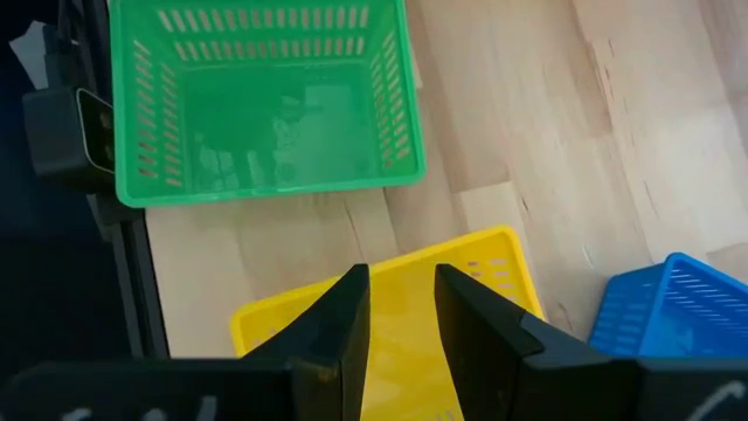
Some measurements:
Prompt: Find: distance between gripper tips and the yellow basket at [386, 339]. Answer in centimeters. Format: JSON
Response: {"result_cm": 14.2}

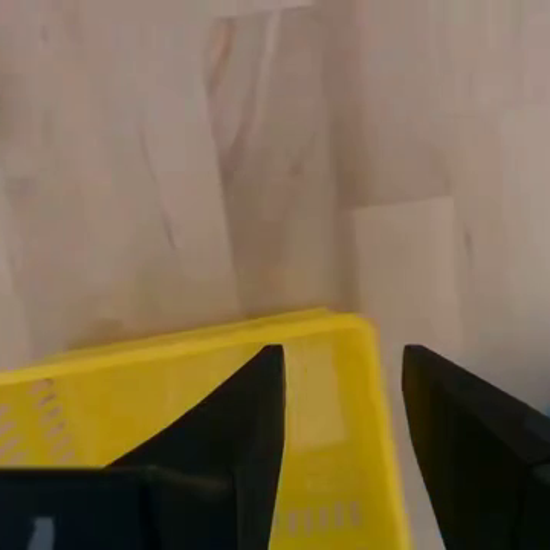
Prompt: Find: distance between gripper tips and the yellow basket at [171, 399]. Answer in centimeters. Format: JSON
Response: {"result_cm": 13.4}

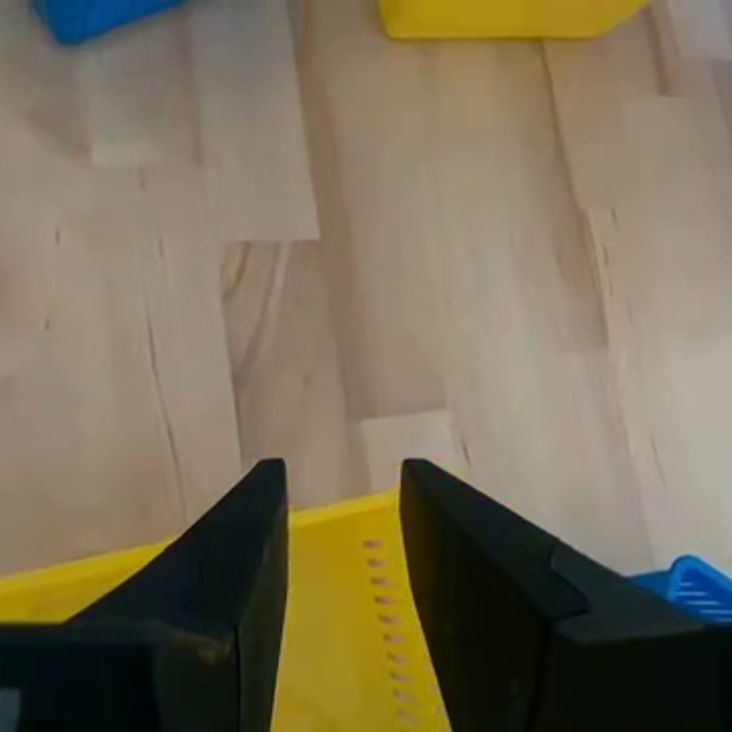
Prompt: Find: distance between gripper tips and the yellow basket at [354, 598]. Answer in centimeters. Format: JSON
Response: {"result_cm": 16.1}

